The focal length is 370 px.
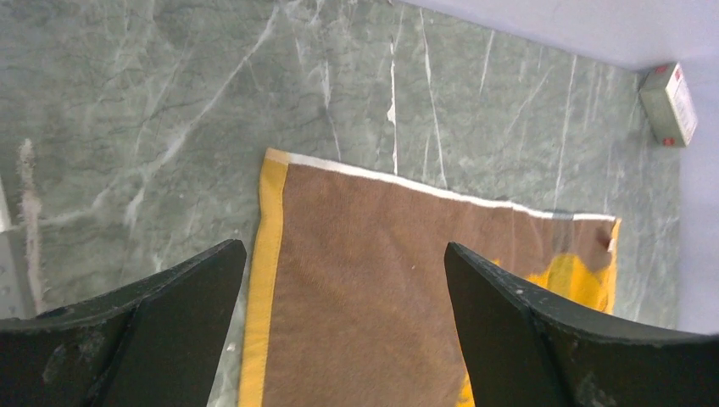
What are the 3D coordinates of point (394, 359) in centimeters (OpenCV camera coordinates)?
(2.9, 12.4, 29.5)

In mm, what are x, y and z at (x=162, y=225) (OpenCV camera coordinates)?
(-111, 11, 205)

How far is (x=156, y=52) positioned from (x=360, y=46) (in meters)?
0.138

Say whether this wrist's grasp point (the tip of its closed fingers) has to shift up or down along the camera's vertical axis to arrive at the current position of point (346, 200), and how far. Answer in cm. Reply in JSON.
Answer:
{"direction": "up", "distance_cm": 2.1}

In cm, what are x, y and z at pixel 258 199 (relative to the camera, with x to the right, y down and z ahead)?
(-6.4, -0.4, 23.4)

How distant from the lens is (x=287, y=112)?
243mm

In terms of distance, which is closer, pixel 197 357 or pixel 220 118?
pixel 197 357

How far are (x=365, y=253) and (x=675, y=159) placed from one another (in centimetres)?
61.6

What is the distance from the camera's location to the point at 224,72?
0.221 metres

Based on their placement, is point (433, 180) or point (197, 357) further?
point (433, 180)

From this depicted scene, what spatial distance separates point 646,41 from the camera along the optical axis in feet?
1.370

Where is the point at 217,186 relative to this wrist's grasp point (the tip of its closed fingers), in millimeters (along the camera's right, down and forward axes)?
(-79, -29, 71)

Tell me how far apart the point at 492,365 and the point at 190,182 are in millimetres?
185

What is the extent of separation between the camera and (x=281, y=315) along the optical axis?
24.4 centimetres

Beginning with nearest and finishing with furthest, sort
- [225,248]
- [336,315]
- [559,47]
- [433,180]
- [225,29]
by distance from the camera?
[225,248], [225,29], [336,315], [433,180], [559,47]

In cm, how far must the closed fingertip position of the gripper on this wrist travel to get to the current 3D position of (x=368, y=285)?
13.8

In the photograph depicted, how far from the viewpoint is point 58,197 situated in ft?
0.592

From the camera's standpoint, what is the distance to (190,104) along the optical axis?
211 mm

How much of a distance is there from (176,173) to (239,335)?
106 mm

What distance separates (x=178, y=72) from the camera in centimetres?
20.8

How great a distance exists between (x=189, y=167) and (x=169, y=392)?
0.148m

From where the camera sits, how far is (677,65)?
1.641ft

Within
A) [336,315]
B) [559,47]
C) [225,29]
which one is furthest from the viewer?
[559,47]

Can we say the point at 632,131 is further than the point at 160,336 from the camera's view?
Yes

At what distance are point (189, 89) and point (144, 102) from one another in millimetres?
25

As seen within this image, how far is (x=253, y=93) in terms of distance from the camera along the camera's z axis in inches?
9.07

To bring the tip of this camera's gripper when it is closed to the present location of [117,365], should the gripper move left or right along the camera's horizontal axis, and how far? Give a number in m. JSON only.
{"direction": "left", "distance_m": 0.042}
